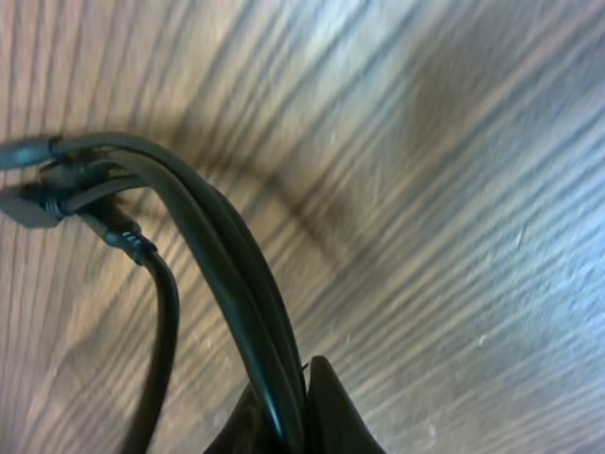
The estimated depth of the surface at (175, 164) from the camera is 10.8 centimeters.
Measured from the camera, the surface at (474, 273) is 11.0 centimeters away.
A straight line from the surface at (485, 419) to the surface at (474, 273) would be 5.4 centimeters long.
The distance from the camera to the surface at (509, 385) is 12.2 centimeters.
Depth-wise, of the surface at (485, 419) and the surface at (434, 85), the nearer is the surface at (434, 85).
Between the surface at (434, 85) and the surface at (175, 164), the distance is 6.7 centimeters.
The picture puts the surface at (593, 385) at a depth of 11.3 centimeters.
